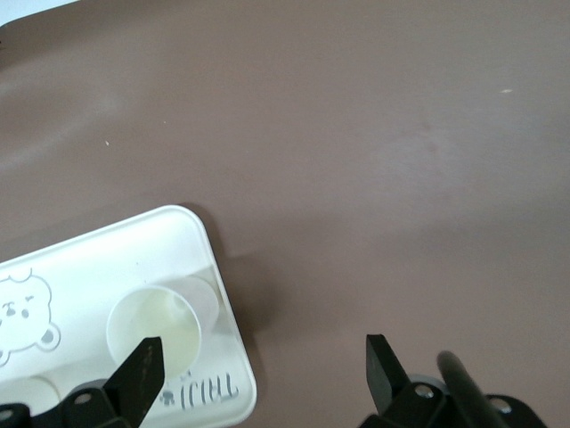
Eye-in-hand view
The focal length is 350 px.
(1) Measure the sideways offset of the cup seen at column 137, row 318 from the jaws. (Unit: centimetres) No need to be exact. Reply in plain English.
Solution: The arm's lateral step to align the jaws with the cup seen at column 137, row 318 is 13 centimetres to the left.
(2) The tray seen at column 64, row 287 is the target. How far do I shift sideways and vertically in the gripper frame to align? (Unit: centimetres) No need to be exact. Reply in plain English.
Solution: To center the tray seen at column 64, row 287 on the tool axis, the gripper moves 22 centimetres to the left and 4 centimetres down.
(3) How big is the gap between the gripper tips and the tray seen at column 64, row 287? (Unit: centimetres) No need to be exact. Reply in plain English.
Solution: From the fingertips, the distance to the tray seen at column 64, row 287 comes to 29 centimetres.
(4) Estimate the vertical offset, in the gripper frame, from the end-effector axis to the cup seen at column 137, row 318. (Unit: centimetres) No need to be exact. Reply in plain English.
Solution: In the end effector's frame, the vertical correction needed to align with the cup seen at column 137, row 318 is 6 centimetres down.
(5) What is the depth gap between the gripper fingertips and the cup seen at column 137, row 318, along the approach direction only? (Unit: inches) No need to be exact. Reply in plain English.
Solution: Ignoring sideways offset, the cup seen at column 137, row 318 is ahead of the fingertips along the tool axis by 6 inches.
